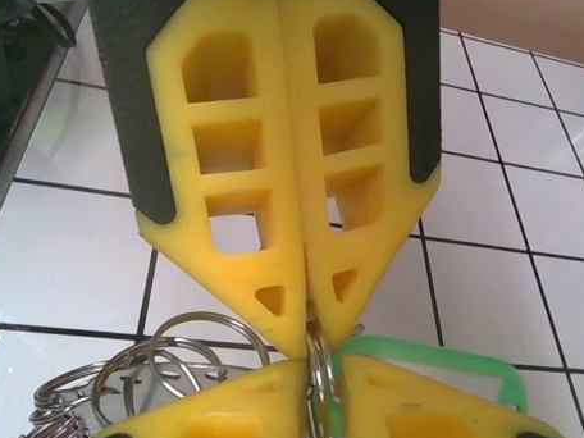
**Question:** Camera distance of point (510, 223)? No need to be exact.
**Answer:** The camera is 0.43 m from point (510, 223).

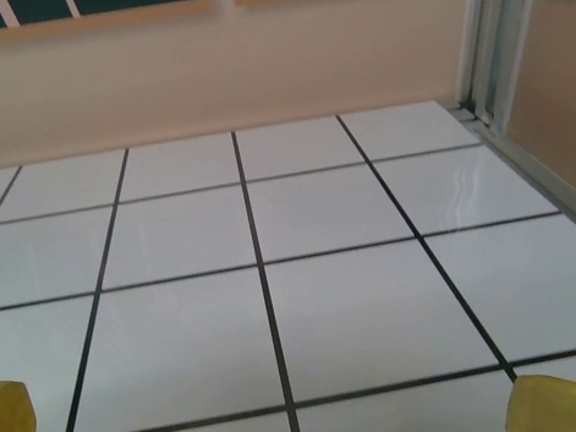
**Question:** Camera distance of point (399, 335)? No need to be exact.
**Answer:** The camera is 0.24 m from point (399, 335).

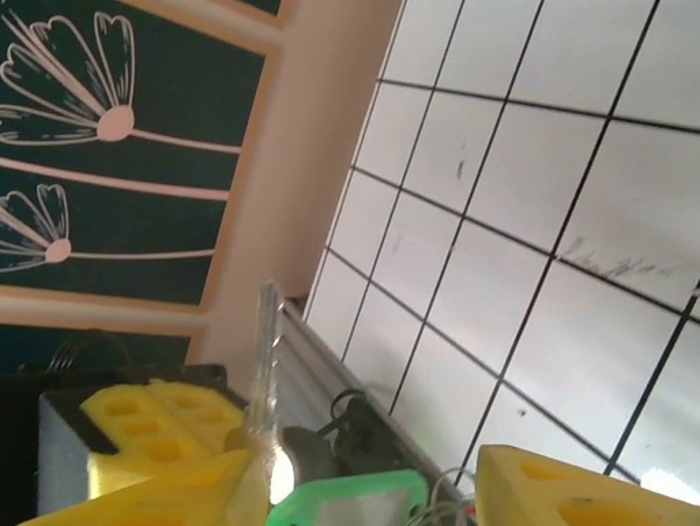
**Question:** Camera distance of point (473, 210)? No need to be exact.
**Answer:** The camera is 0.45 m from point (473, 210).

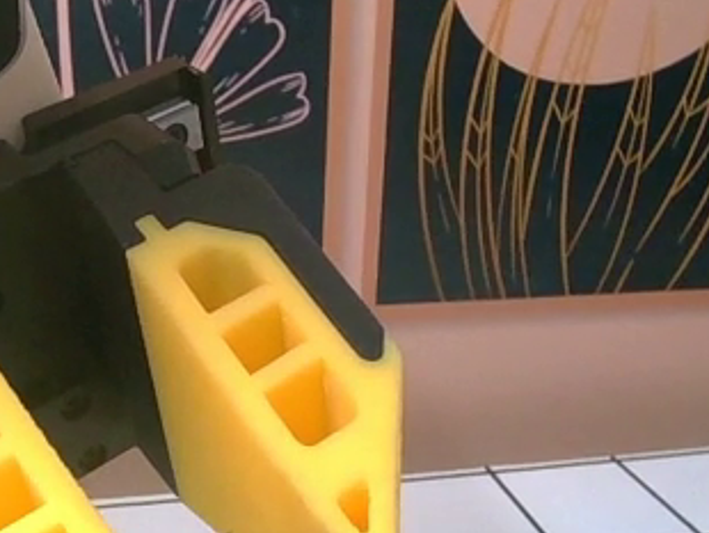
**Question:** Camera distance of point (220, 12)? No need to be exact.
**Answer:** The camera is 0.59 m from point (220, 12).

